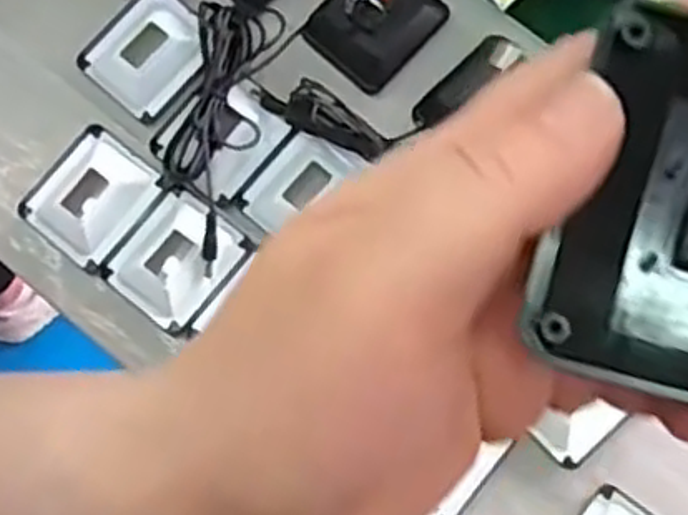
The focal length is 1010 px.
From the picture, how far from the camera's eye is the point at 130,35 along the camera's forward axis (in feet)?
2.272

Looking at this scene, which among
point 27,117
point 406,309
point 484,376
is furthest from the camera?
point 27,117

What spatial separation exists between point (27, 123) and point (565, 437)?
0.404 m

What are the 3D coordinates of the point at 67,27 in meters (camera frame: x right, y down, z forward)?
(-0.186, -0.154, 0.698)

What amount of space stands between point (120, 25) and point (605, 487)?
437 millimetres

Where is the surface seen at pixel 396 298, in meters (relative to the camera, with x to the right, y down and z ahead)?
(0.008, 0.006, 0.154)

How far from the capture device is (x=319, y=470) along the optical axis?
0.160 metres

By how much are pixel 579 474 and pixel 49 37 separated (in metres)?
0.451

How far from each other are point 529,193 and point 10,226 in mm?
544

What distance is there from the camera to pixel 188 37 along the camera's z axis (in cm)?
67.5

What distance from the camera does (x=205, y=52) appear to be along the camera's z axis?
672mm

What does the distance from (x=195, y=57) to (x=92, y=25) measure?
8.1cm

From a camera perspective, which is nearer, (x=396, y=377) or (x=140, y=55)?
(x=396, y=377)

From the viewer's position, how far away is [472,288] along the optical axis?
163 mm

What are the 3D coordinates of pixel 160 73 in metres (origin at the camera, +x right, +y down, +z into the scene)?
(-0.120, -0.120, 0.675)

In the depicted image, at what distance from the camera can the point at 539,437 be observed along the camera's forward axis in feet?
2.007

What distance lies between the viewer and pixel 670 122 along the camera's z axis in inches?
7.48

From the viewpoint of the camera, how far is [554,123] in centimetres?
16.4

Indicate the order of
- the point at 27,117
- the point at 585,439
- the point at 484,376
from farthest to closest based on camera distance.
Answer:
the point at 27,117, the point at 585,439, the point at 484,376

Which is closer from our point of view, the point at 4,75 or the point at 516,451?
the point at 516,451

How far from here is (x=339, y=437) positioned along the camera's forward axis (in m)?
0.158

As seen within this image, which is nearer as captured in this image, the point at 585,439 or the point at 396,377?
the point at 396,377
